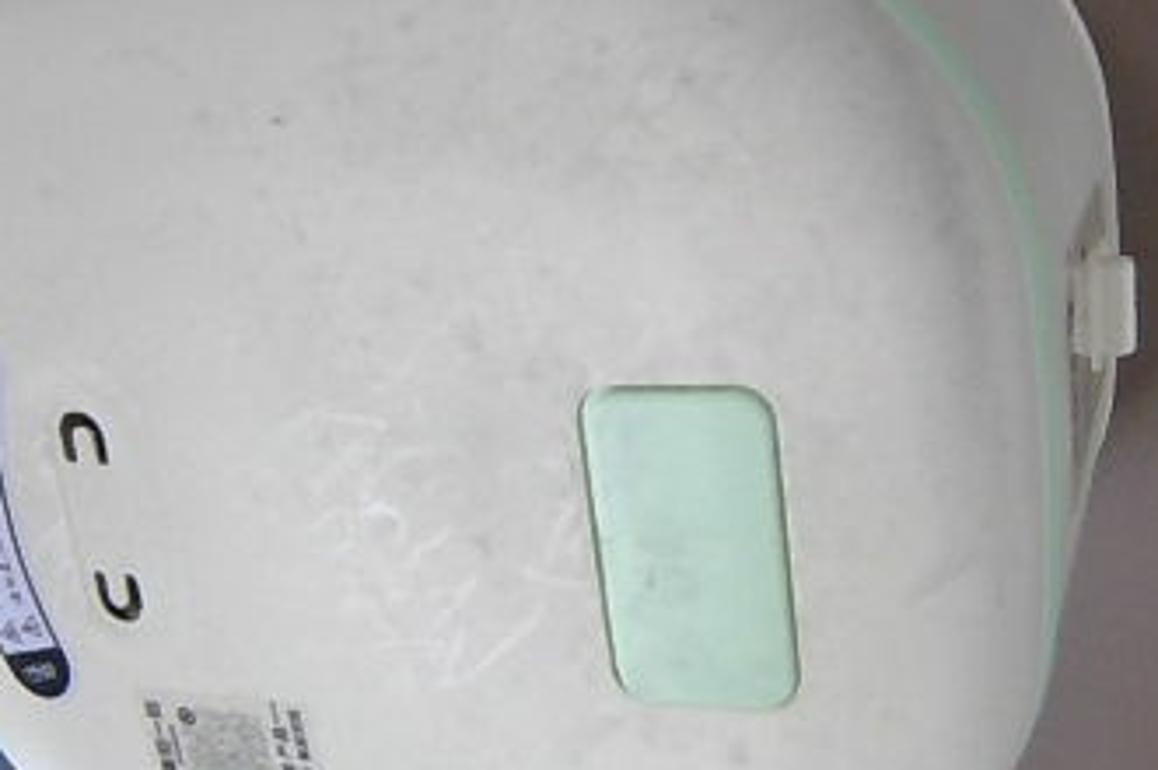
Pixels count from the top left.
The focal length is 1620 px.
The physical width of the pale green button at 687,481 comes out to 2.5 centimeters.
